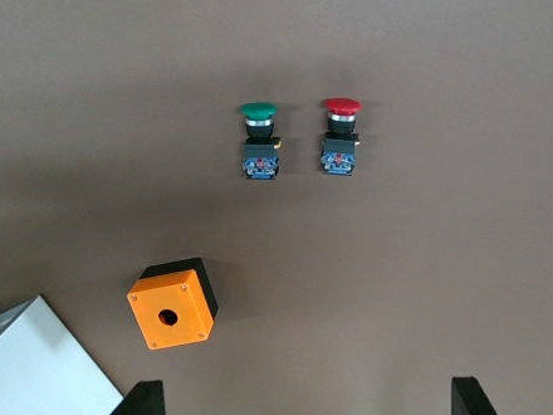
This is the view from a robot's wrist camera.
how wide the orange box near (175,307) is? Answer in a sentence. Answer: From the image, the width of the orange box near (175,307) is estimated at 8.9 cm.
